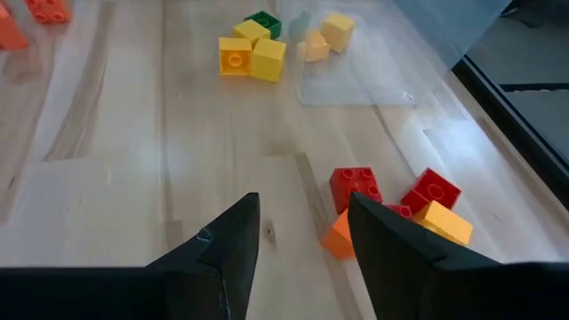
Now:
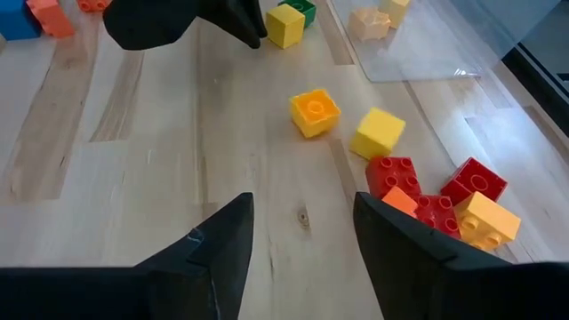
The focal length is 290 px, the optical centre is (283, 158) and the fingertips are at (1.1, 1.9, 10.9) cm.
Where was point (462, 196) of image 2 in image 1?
[421, 205]
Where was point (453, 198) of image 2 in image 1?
[413, 207]
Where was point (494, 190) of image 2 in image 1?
[449, 198]
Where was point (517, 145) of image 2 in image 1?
[471, 155]
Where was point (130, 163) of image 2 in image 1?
[88, 182]
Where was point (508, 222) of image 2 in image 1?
[462, 229]
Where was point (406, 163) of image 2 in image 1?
[367, 173]
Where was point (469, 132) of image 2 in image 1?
[427, 144]
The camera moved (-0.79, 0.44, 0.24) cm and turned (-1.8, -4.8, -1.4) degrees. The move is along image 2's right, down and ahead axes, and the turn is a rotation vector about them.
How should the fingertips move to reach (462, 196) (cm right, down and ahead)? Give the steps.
Same point in image 1: (421, 205)
Lens distortion: small
With the camera's turn undone = (421, 205) rotated by (1.8, 4.8, 1.4) degrees = (450, 201)
Disparity in x = 450 - 462 = -12 px
Pixels from centre = 450 - 283 = 167 px
Depth = (focal length * move right - pixels from centre * move ahead) / disparity = (290 * (-0.79) - 167 * 0.24) / (-12) = (-229.1 - 40.08) / (-12) = -269.18 / (-12) = 22.4 cm
Right of the camera: about 14.0 cm
Down from the camera: about 3.0 cm
Offset = (right, down, depth) - fingertips = (14.0, 3.0, 22.4) - (1.1, 1.9, 10.9) = (12.9, 1.1, 11.5) cm
Would closing now pinch that exact spot? no
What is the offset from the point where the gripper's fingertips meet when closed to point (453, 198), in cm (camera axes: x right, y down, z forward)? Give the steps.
Same point in image 1: (413, 207)
Lens distortion: small
With the camera's turn undone = (413, 207) rotated by (1.8, 4.8, 1.4) degrees = (441, 203)
Disparity in x = 441 - 453 = -12 px
Pixels from centre = 441 - 283 = 158 px
Depth = (focal length * move right - pixels from centre * move ahead) / disparity = (290 * (-0.79) - 158 * 0.24) / (-12) = (-229.1 - 37.92) / (-12) = -267.02 / (-12) = 22.3 cm
Right of the camera: about 13.3 cm
Down from the camera: about 3.1 cm
Offset = (right, down, depth) - fingertips = (13.3, 3.1, 22.3) - (1.1, 1.9, 10.9) = (12.2, 1.2, 11.4) cm
Would closing now pinch that exact spot? no
